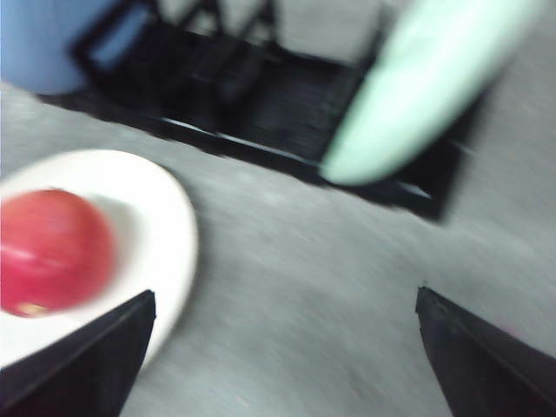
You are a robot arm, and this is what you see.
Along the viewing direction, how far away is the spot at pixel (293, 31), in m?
about 0.386 m

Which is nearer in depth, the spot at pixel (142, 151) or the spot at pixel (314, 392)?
the spot at pixel (314, 392)

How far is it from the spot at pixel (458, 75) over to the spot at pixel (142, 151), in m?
about 0.269 m

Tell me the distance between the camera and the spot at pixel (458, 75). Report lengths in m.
about 0.143 m

